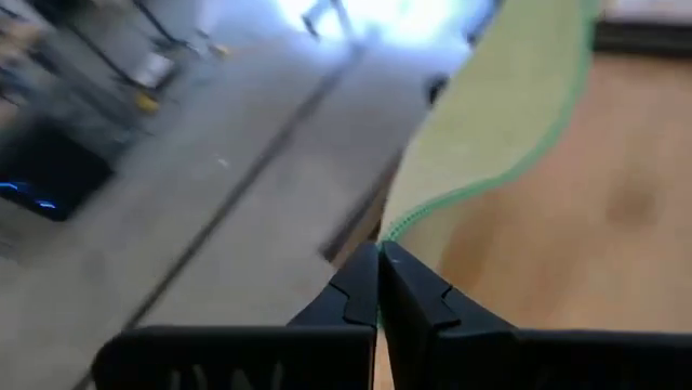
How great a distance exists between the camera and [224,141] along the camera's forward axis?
2144 mm

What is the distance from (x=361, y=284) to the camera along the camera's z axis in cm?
7.4

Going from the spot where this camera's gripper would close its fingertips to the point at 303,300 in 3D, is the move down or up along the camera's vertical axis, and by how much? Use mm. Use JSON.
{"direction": "down", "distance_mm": 389}

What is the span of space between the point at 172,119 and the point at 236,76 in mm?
544

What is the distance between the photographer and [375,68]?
210.0cm

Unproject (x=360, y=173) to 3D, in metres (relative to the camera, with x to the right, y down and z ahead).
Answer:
(0.054, -0.118, 1.683)

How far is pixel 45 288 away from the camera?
1874 millimetres

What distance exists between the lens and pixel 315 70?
227.8 cm

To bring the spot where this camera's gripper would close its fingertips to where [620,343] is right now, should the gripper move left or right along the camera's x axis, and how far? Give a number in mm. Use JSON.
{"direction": "right", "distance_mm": 17}

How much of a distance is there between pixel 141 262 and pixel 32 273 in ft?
2.52

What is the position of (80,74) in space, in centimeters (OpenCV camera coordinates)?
(-180.9, -83.6, 233.1)

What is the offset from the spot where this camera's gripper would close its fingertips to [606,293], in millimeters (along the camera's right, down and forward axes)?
(282, 88, 284)

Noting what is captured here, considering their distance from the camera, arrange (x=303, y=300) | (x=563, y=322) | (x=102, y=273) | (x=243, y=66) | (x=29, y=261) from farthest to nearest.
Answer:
(x=243, y=66) → (x=29, y=261) → (x=102, y=273) → (x=303, y=300) → (x=563, y=322)

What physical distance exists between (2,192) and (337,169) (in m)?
1.88

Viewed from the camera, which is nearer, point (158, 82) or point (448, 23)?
point (448, 23)

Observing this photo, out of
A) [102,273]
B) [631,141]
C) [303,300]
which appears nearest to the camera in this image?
[631,141]

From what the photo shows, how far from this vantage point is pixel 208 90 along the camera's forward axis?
2.52m

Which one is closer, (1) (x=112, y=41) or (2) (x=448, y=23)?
(2) (x=448, y=23)

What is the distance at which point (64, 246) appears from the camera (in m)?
2.03

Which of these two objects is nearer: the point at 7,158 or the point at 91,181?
the point at 7,158

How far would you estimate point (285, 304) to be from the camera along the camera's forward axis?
1.42 meters

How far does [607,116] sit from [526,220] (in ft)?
0.70

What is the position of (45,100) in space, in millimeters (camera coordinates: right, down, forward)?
(-1868, -605, 2133)

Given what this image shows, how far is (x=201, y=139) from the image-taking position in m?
2.22

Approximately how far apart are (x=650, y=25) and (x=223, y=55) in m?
2.78

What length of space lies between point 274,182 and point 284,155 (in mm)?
184

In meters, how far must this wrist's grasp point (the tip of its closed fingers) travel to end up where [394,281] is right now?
0.03
